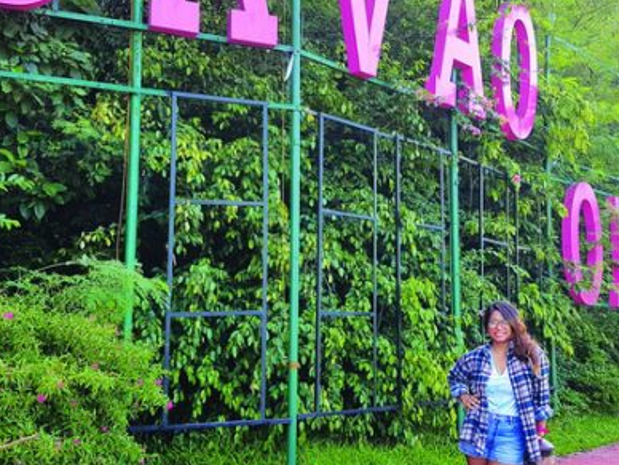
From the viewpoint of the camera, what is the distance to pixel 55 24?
8266mm

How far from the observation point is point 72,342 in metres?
6.09

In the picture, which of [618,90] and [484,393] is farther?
[618,90]

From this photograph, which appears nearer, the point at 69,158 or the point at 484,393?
the point at 484,393

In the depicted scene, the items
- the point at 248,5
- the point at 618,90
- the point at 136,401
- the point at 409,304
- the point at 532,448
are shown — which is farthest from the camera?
the point at 618,90

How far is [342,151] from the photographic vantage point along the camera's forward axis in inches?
399

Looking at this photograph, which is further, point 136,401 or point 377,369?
point 377,369

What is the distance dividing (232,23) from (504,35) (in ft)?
15.9

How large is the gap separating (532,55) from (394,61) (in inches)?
88.1

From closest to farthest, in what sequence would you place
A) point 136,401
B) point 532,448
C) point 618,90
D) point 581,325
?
point 532,448 < point 136,401 < point 581,325 < point 618,90

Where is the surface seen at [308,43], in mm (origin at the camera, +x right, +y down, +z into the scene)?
(-6, -2427, 10881)

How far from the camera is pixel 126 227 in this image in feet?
23.9

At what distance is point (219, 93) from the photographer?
9.56 m

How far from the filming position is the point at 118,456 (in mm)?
6093

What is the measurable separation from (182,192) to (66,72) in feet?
5.07

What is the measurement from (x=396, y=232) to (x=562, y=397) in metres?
5.48

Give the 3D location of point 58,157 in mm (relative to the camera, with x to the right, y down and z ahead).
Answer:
(-2359, -714, 8241)

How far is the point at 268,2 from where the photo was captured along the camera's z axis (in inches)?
413

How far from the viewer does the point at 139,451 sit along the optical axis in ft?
20.0

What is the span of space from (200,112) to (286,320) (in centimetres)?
273

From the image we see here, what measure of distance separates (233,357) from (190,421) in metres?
0.77

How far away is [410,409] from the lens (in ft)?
30.3

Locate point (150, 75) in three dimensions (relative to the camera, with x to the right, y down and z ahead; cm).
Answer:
(-166, -165, 907)
